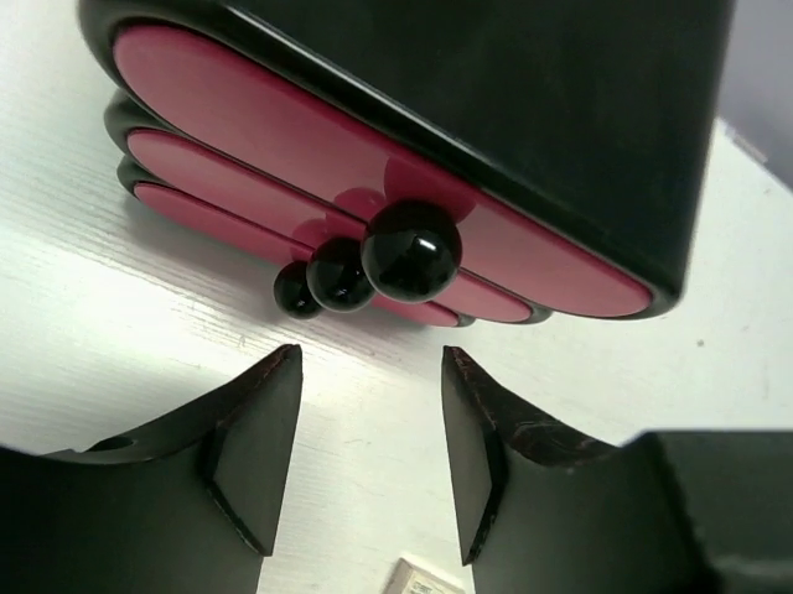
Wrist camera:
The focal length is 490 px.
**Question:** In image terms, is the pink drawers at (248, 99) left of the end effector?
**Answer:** yes

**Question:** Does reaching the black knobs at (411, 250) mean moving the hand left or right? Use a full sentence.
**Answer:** Relative to the gripper, the black knobs at (411, 250) is on the right.

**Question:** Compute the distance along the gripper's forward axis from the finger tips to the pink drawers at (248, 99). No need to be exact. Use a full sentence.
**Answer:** The approach depth from the fingertips to the pink drawers at (248, 99) is about 0.03 meters.

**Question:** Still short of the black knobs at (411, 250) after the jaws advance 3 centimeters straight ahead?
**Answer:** no

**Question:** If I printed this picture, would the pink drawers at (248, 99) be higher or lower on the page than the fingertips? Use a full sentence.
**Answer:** In the picture, the pink drawers at (248, 99) appears higher than the fingertips.

